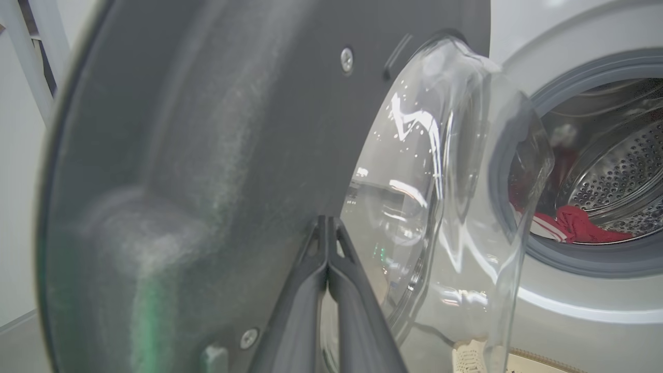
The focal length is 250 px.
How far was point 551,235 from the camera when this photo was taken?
0.44 metres

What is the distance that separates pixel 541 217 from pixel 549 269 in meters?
0.10

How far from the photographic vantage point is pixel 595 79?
30.2cm

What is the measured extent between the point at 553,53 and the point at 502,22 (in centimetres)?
7.9

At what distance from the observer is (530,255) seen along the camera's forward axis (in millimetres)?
421

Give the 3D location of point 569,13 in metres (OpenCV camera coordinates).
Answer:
(0.293, -0.229, 0.286)

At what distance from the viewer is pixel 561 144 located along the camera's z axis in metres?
0.60

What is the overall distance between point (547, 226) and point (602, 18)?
0.33 meters

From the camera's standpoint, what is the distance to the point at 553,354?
0.44 m

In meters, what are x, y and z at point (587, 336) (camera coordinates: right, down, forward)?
(0.436, 0.231, 0.401)

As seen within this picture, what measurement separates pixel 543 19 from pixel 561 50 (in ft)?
0.15

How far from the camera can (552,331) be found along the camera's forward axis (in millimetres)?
428

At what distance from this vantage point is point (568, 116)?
22.43 inches

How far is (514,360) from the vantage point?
437 mm

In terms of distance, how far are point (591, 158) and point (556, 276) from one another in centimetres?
37.4

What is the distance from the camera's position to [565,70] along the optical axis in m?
0.32

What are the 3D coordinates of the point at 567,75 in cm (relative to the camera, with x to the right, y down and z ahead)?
(31.4, -16.6, 31.6)

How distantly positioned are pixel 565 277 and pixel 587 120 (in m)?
0.40
